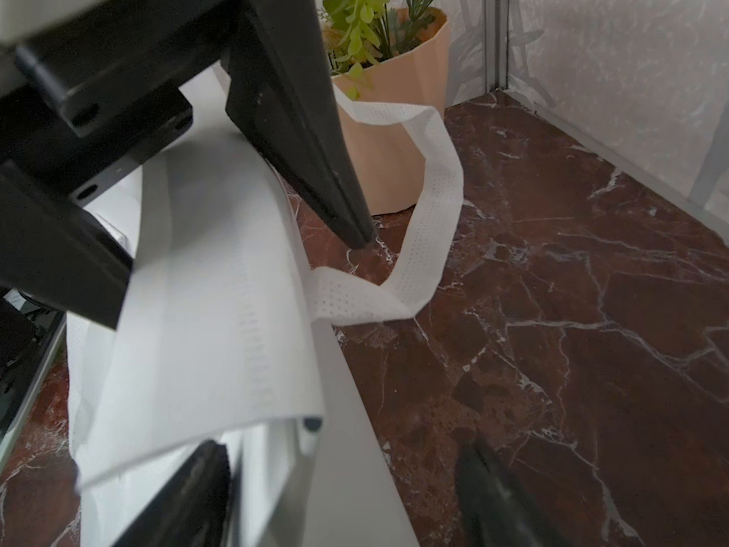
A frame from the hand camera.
What do the fingertips have to move, sideways, up/down and forward/back, to reach the flowerpot at column 408, row 78? Roughly is fine. Spell it out.
Six centimetres to the right, five centimetres up, thirty-four centimetres forward

